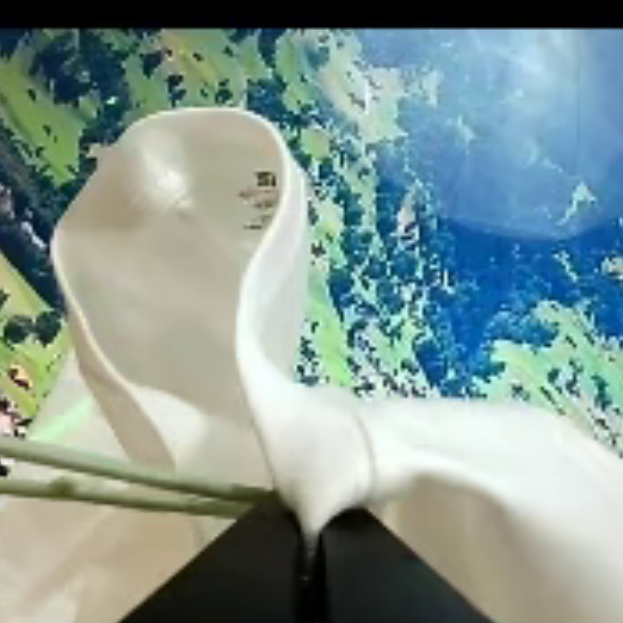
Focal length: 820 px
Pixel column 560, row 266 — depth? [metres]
0.444
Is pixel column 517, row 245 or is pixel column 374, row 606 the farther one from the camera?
pixel column 517, row 245
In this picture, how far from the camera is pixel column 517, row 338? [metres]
0.428
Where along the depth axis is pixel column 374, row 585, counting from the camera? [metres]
0.114
